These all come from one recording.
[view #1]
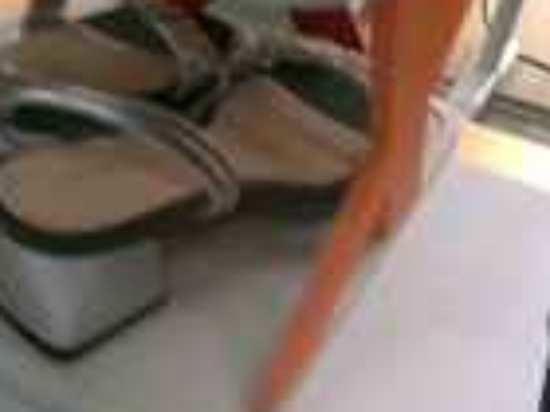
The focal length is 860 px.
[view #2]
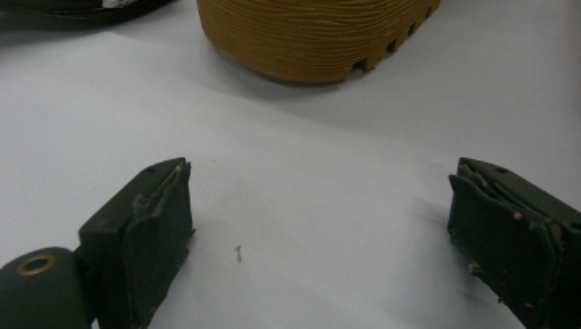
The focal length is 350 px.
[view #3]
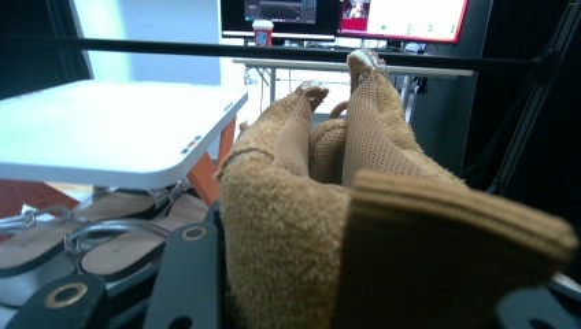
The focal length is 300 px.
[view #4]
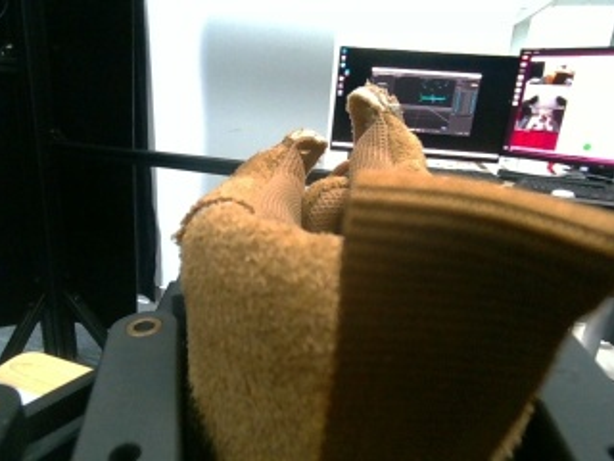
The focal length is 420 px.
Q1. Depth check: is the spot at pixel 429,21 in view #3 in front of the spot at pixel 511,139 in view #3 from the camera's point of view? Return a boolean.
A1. false

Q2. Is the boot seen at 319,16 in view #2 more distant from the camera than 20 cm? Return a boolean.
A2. false

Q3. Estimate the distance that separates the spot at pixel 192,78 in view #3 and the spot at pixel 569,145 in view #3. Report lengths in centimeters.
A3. 166 cm

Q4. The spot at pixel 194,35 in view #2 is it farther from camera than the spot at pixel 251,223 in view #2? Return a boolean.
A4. true

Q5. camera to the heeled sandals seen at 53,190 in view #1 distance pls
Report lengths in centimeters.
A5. Approximately 27 cm.

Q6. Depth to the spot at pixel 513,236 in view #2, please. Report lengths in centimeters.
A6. Estimated at 7 cm.

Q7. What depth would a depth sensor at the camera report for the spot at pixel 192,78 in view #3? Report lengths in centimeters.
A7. That's 164 cm.

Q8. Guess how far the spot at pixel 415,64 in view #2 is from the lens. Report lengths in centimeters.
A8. 15 cm.

